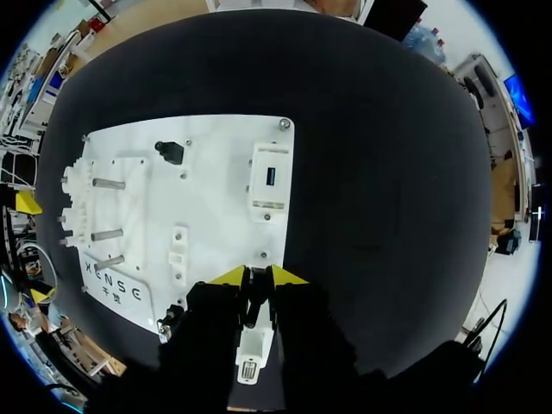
| larger camera distance the Ethernet plug located at <257, 299> or the surface at <354, 59> | the surface at <354, 59> |
| viewer distance to the socket block located at <248, 348> | 0.100 m |
| measured depth of the surface at <265, 128> | 0.148 m |
